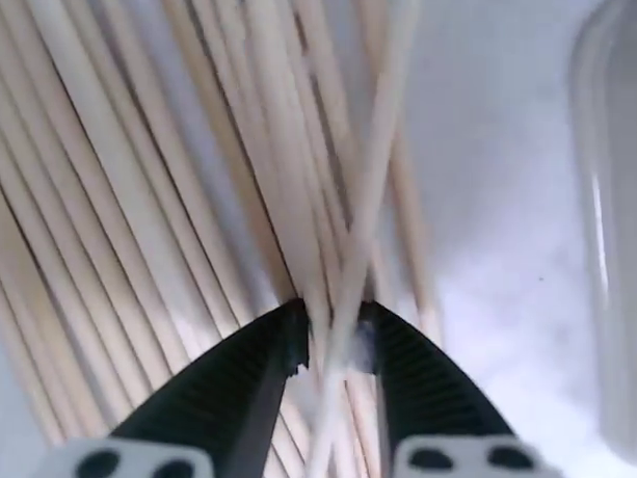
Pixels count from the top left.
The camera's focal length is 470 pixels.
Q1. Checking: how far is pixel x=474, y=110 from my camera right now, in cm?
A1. 12.4 centimetres

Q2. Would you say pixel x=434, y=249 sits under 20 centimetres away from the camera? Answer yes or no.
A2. yes

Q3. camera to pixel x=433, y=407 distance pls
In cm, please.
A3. 8.8 centimetres

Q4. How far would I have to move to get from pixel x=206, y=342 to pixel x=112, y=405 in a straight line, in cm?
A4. 3.6 centimetres

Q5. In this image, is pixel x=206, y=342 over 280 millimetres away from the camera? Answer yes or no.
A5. no

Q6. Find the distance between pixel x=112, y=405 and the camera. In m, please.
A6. 0.144 metres

